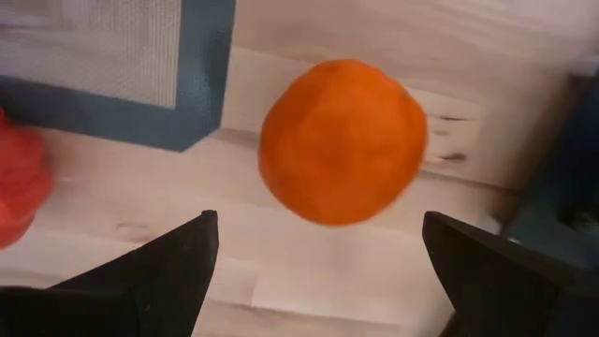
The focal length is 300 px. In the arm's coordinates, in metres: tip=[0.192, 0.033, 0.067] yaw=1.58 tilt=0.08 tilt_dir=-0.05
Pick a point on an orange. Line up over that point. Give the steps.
Orange: at (342, 140)
Where the gripper would land: (321, 196)
Gap right in the image ≈ 0.007 m
Gap up in the image ≈ 0.024 m
Image right, in the arm's axes = (cos(yaw), sin(yaw)) = (cos(1.58), sin(1.58)) = (-0.009, 1.000)
Image up, in the arm's axes = (-sin(yaw), cos(yaw)) = (-1.000, -0.009)
Move = gap right × image right + gap up × image up = 0.007 × (-0.009, 1.000) + 0.024 × (-1.000, -0.009) = (-0.024, 0.007) m
New position = tip + move = (0.192, 0.033) + (-0.024, 0.007) = (0.168, 0.040) m
Distance to move = √((-0.024)² + 0.007²) = 0.025 m
Already lined up (within 0.02 m)? 0.025 ≥ 0.02, so no
